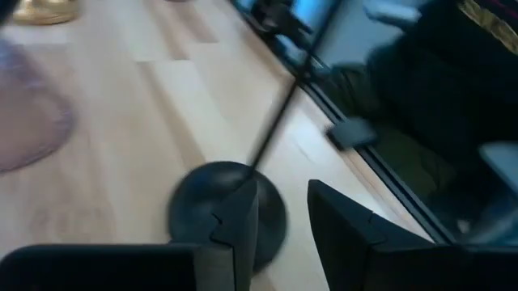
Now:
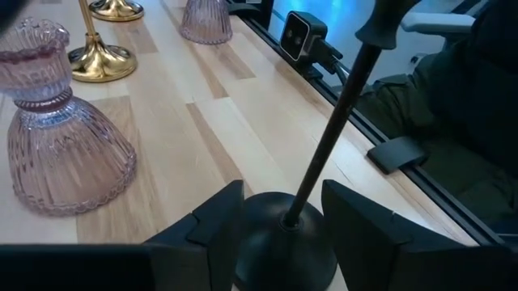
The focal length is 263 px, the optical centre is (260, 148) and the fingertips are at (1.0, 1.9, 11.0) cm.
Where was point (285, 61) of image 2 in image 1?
[252, 29]
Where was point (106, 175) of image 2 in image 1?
[32, 131]
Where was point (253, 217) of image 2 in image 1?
[203, 185]
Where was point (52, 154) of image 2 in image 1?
out of view
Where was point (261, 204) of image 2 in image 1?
[212, 173]
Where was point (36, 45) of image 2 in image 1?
out of view
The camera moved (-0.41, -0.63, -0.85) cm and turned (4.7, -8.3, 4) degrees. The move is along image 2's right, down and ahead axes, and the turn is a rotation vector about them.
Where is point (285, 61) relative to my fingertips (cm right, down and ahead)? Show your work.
Same point in image 1: (252, 29)
Lens distortion: small
Corrected for the turn = (252, 29) rotated by (-4.7, 8.3, -4) degrees = (283, 53)
Disparity in y = 53 - 61 = -8 px, too small to triangulate
Depth by eye: about 33.7 cm
Right of the camera: about 3.2 cm
Down from the camera: about -11.3 cm
From the fingertips = (right, down, depth) - fingertips = (3.2, -11.3, 33.7) - (1.0, 1.9, 11.0) = (2.2, -13.2, 22.7) cm
Between the fingers? no
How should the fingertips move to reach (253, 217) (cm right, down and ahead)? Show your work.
Same point in image 1: (203, 185)
Lens distortion: small
Corrected for the turn = (203, 185) rotated by (-4.7, 8.3, -4) degrees = (245, 209)
Disparity in x = 245 - 253 = -8 px, too small to triangulate
Depth by eye: about 15.7 cm
Right of the camera = (x - centre x) * depth / focal length = (253 - 260) * 15.7 / 263 = -0.4 cm
Down from the camera = (y - centre y) * depth / focal length = (217 - 148) * 15.7 / 263 = 4.1 cm
From the fingertips = (right, down, depth) - fingertips = (-0.4, 4.1, 15.7) - (1.0, 1.9, 11.0) = (-1.4, 2.2, 4.7) cm
Between the fingers? no
